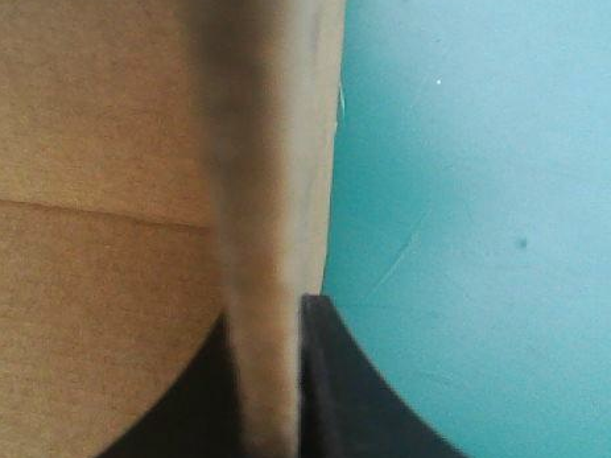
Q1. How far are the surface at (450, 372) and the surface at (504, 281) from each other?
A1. 37 mm

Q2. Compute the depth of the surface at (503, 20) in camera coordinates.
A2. 207 mm

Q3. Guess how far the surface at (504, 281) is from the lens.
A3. 225 mm

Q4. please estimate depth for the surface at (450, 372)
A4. 233 mm

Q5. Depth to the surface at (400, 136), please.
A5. 217 mm

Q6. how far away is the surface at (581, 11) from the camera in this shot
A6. 204 mm

